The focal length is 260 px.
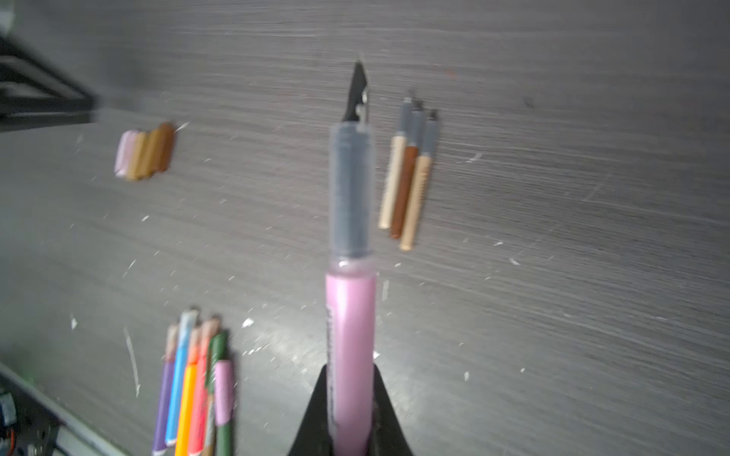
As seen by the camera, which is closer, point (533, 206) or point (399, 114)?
point (533, 206)

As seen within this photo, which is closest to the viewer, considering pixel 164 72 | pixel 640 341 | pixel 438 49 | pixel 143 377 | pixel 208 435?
pixel 640 341

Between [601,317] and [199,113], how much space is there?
0.46 meters

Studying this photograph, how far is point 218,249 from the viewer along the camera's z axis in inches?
11.89

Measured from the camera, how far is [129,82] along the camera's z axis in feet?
1.22

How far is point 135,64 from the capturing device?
14.69 inches

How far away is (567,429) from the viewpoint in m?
0.19

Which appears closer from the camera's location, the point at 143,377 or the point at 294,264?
the point at 294,264

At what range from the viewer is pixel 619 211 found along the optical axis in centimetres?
19.7

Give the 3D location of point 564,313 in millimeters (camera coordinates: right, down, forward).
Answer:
(166, 62, 201)

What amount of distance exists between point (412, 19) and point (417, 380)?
325 millimetres

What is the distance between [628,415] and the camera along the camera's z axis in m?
0.18

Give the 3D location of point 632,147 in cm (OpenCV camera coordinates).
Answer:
(21.7, -6.0, 19.8)

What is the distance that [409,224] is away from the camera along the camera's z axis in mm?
231

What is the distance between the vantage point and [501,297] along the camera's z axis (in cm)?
21.4

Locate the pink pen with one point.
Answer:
(350, 335)

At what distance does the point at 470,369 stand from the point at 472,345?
1.8 cm

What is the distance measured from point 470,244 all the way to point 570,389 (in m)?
0.12
